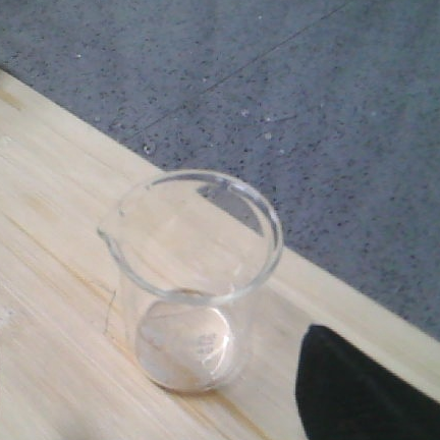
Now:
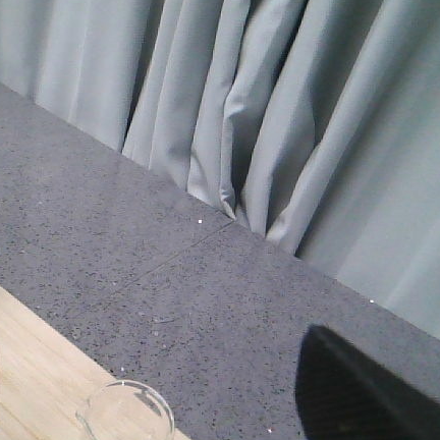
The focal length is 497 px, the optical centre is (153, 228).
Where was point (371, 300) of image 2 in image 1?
out of view
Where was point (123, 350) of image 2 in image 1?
[218, 162]
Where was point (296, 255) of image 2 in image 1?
out of view
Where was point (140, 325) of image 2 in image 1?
[243, 128]
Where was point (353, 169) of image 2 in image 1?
out of view
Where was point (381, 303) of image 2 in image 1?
out of view
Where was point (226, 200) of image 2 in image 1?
out of view
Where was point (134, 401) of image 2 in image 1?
[229, 222]
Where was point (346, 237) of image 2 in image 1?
out of view
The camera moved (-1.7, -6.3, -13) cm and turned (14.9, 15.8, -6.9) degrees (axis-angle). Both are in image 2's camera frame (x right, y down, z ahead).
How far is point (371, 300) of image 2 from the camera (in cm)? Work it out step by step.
In image 1: out of view, so can't triangulate
Depth ≈ 56.9 cm
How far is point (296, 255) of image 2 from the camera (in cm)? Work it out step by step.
In image 1: out of view, so can't triangulate
Depth ≈ 62.7 cm
